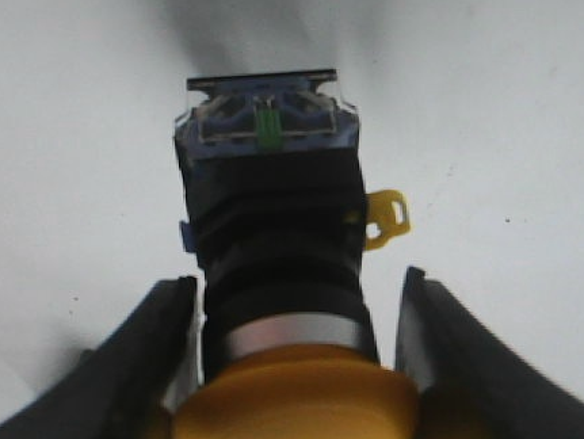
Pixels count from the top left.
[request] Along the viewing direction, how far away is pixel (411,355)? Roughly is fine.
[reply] About 4 in
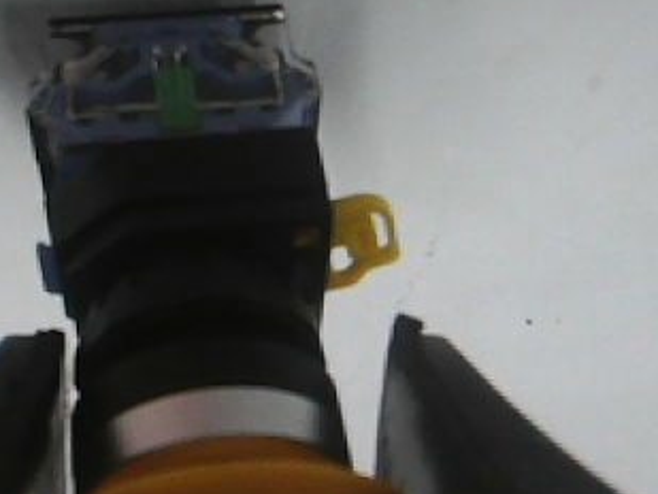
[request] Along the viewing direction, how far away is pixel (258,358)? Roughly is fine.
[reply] About 4 in
